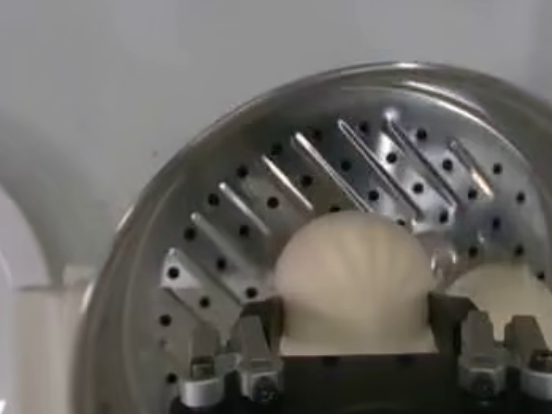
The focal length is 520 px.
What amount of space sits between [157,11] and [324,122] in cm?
20.5

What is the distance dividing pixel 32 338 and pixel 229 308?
10.1 cm

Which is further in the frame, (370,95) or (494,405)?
(370,95)

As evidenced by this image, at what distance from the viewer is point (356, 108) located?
0.297m

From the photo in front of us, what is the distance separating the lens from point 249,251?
12.18 inches

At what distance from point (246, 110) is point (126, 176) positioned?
0.245m

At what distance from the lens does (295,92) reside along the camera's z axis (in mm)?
228

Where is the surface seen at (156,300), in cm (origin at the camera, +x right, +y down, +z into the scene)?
(-6.7, 5.3, 31.0)

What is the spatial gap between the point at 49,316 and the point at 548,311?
0.261 m

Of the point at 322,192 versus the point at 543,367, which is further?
the point at 322,192

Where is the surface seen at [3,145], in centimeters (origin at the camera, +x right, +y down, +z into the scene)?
(-21.0, -4.9, 43.6)

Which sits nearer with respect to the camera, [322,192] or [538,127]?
[538,127]

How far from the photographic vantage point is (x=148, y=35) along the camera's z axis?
42.7 centimetres

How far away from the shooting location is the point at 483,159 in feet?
1.002

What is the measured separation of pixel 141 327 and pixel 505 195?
0.231m

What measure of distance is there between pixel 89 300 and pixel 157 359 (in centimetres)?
9.2

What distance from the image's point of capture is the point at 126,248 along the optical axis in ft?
0.839

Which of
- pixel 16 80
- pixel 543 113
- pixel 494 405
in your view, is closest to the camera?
pixel 494 405

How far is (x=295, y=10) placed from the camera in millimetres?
428

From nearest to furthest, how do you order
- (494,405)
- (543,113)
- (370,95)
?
(494,405) < (543,113) < (370,95)

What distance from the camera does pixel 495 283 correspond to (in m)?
0.292

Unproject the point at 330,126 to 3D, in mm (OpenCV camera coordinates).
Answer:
(32, -46, 298)

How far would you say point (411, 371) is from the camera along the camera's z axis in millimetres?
151
